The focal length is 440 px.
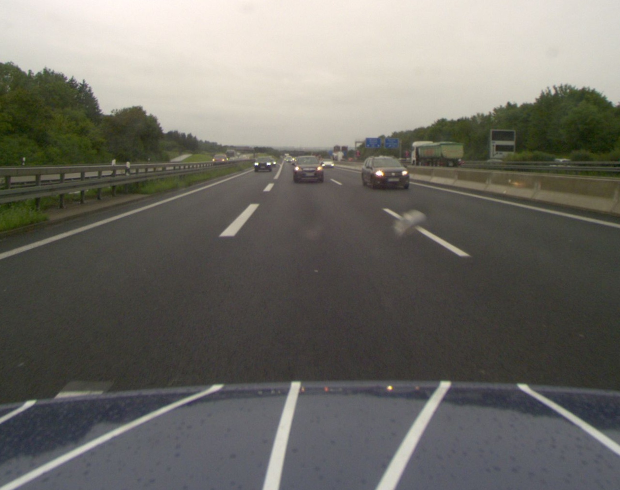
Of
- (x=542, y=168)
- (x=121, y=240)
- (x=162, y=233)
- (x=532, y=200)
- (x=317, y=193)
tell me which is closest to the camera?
(x=121, y=240)

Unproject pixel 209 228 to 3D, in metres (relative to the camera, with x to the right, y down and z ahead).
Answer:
(-2.44, -0.44, 10.67)

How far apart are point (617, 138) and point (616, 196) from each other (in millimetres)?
65369

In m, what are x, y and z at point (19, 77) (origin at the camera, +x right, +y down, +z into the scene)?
(-48.99, -27.96, 68.91)

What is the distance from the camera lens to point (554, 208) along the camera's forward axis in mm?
12781

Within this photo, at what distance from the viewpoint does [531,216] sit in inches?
456

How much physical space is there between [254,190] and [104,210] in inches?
350

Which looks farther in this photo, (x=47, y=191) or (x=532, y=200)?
(x=532, y=200)

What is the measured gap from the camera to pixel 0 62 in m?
67.1

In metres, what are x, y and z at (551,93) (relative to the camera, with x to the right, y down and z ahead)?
(42.72, -26.90, 76.19)

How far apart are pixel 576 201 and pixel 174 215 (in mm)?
11196

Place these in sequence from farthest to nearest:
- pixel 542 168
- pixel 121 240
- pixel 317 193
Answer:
1. pixel 542 168
2. pixel 317 193
3. pixel 121 240

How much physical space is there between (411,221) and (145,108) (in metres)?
71.0

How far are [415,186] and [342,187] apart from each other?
359cm

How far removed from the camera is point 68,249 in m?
8.65

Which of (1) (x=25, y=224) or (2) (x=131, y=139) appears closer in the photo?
(1) (x=25, y=224)

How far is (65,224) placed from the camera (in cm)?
1197

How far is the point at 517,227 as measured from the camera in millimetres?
9817

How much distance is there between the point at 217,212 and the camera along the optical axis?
45.1 feet

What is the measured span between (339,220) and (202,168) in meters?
22.2

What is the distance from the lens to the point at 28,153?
3903 centimetres

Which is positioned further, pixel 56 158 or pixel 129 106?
pixel 129 106

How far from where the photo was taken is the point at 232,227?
1068 centimetres
